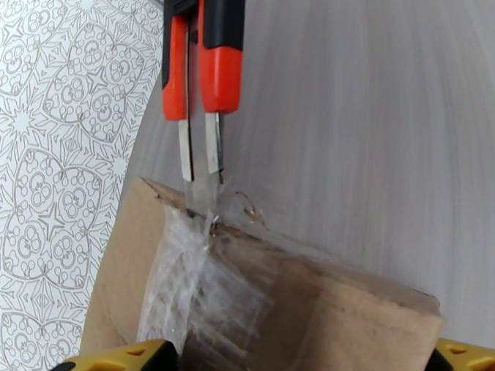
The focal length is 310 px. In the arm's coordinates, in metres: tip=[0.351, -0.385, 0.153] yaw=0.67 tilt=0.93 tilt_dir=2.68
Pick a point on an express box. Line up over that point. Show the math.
Express box: at (311, 336)
Spot straight below the gripper: (296, 363)
Error right in the picture ≈ 0.012 m
Error up in the picture ≈ 0.011 m
Picture right, in the arm's axes = (cos(yaw), sin(yaw)) = (cos(0.67), sin(0.67)) = (0.784, 0.621)
Picture up, in the arm's axes = (-sin(yaw), cos(yaw)) = (-0.621, 0.784)
Move = error right × picture right + error up × picture up = 0.012 × (0.784, 0.621) + 0.011 × (-0.621, 0.784) = (0.003, 0.016) m
New position = tip + move = (0.351, -0.385) + (0.003, 0.016) = (0.354, -0.369) m
Length of the move = √(0.003² + 0.016²) = 0.016 m
Lined up already (within 0.02 m)? 0.016 < 0.02, so yes
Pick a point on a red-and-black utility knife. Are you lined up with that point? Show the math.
Red-and-black utility knife: at (202, 65)
Spot straight below the gripper: (296, 363)
Error right in the picture ≈ -0.005 m
Error up in the picture ≈ 0.083 m
Picture right, in the arm's axes = (cos(yaw), sin(yaw)) = (cos(0.67), sin(0.67)) = (0.784, 0.621)
Picture up, in the arm's axes = (-sin(yaw), cos(yaw)) = (-0.621, 0.784)
Move = error right × picture right + error up × picture up = -0.005 × (0.784, 0.621) + 0.083 × (-0.621, 0.784) = (-0.055, 0.062) m
New position = tip + move = (0.351, -0.385) + (-0.055, 0.062) = (0.296, -0.323) m
Length of the move = √((-0.055)² + 0.062²) = 0.083 m
Lined up (within 0.02 m)? 0.083 ≥ 0.02, so no
